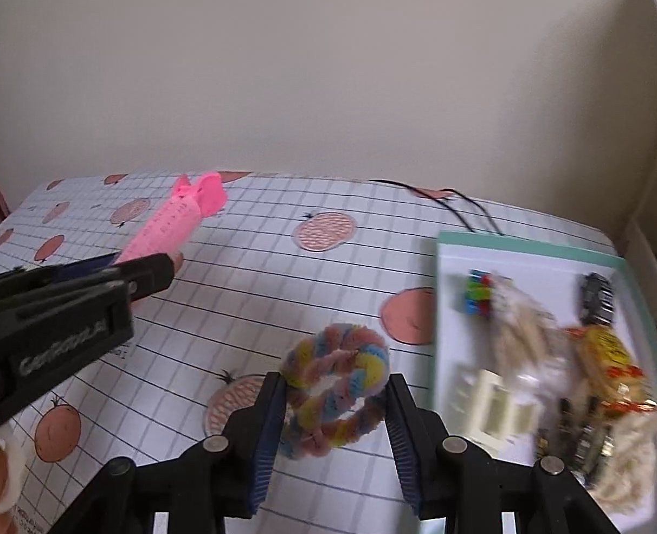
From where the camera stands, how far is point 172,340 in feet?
0.897

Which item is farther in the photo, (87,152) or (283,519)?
(87,152)

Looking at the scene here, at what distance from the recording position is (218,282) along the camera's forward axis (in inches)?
12.64

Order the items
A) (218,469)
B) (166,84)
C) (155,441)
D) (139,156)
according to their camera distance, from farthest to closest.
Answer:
(139,156) > (166,84) > (155,441) > (218,469)

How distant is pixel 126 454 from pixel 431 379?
0.802 feet

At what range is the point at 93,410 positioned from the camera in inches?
8.69

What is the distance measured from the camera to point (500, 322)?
0.208 meters

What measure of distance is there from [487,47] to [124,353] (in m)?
0.525

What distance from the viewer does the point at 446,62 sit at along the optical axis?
0.347 m

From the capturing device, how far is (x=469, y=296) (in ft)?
0.813

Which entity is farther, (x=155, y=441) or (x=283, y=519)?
(x=155, y=441)

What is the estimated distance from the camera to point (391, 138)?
17.73 inches

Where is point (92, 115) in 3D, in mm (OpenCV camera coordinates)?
(-544, -366, 573)

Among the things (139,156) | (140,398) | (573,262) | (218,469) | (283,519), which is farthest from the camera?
(139,156)

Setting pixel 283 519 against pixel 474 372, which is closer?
pixel 283 519

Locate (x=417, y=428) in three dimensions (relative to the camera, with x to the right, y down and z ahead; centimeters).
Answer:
(2.4, 4.3, 7.9)

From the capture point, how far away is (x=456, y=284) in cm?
28.7

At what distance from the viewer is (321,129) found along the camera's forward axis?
47.4cm

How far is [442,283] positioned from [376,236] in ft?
0.303

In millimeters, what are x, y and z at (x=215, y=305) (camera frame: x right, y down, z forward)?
(-106, 35, 299)

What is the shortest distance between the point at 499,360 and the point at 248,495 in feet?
0.626

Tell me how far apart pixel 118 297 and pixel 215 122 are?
0.514 m

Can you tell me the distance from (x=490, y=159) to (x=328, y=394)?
430mm
